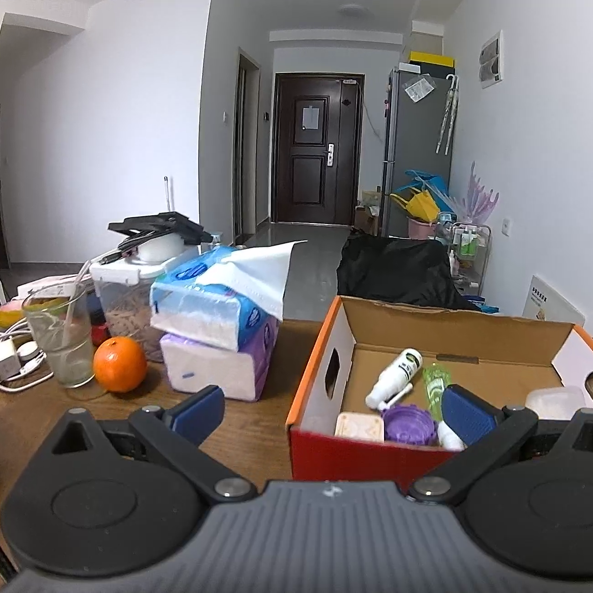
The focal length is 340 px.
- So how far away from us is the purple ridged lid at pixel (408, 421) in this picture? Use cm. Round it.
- 28 centimeters or so.
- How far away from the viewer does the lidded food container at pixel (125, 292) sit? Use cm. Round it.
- The lidded food container at pixel (125, 292) sits about 33 centimeters away.
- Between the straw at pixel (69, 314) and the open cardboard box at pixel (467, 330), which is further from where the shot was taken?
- The open cardboard box is farther.
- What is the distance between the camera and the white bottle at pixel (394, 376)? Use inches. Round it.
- It's roughly 13 inches from the lens.
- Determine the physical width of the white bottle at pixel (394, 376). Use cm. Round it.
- Probably around 3 centimeters.
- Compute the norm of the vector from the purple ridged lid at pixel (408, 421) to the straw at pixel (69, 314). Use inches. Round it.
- roughly 14 inches
